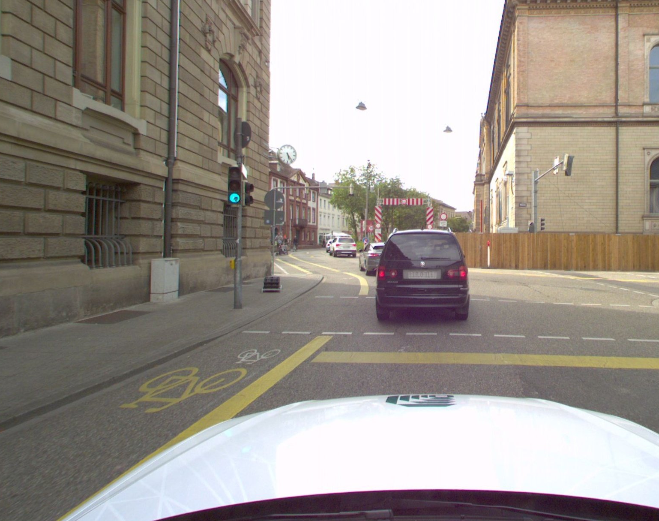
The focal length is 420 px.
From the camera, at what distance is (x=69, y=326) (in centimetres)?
817

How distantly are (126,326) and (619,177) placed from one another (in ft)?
92.3

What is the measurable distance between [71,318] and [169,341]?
273 cm

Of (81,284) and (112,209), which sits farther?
(112,209)

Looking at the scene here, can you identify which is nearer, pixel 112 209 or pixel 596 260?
pixel 112 209

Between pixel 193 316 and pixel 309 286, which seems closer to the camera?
pixel 193 316

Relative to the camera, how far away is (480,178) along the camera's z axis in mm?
54636

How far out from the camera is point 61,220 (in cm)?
828

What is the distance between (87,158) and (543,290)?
12.0 meters

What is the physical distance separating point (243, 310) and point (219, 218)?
491 cm

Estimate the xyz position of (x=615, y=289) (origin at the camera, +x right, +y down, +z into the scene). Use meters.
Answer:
(9.59, 1.00, 12.33)

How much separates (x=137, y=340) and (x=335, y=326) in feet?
9.73

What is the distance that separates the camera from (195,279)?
12216 millimetres

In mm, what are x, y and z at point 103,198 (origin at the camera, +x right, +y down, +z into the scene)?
(-4547, -1322, 9833)

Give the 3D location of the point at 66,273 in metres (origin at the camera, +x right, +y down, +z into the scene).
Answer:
(-4.37, 0.19, 8.32)

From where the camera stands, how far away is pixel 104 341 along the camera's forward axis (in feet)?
22.8

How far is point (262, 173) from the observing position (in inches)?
697

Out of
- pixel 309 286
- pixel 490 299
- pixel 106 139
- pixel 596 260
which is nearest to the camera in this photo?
pixel 106 139

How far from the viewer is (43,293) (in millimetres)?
7918

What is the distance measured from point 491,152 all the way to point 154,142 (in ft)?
165

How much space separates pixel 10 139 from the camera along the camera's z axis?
23.8ft

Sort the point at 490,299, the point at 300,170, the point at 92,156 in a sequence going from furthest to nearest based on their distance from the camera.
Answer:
1. the point at 300,170
2. the point at 490,299
3. the point at 92,156

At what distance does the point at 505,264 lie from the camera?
21564 millimetres
